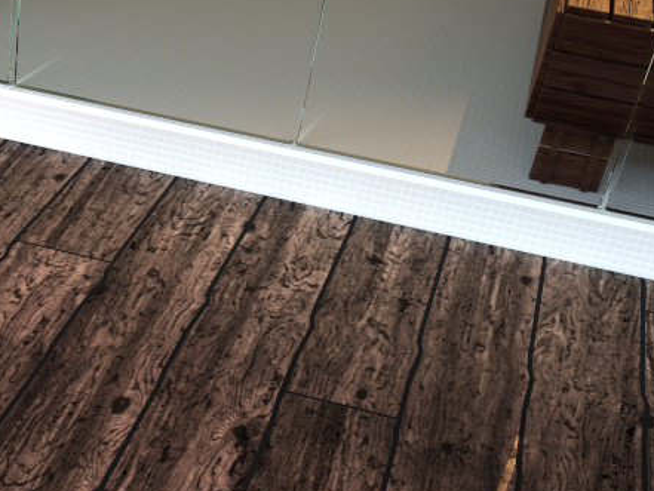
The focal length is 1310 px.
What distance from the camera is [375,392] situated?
2.40 m

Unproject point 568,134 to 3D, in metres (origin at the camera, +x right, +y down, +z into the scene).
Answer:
(0.50, -0.23, 2.83)

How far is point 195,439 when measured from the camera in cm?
219

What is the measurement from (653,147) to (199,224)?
37.9 inches

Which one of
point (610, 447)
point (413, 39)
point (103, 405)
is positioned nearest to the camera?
point (103, 405)

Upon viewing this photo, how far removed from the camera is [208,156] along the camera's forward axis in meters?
2.99

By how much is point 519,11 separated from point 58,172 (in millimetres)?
1071

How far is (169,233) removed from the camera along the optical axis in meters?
2.79

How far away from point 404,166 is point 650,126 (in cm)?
52

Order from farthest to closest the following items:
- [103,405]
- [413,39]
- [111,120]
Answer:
[111,120] → [413,39] → [103,405]

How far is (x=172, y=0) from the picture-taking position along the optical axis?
2841 mm

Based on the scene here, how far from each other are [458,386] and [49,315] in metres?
0.77

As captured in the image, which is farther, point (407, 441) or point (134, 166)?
point (134, 166)

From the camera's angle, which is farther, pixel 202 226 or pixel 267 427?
pixel 202 226

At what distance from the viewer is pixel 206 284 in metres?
2.63

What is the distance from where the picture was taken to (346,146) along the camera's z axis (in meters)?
2.94

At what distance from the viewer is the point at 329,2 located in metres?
2.78

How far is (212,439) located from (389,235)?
0.88 metres

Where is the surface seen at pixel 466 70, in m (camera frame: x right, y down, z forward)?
(0.29, -0.37, 2.80)

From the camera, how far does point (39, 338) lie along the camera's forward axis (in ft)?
7.77

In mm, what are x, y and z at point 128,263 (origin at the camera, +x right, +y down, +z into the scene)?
(-405, 36, 2653)

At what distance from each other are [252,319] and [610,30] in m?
0.92

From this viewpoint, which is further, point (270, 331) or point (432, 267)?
point (432, 267)
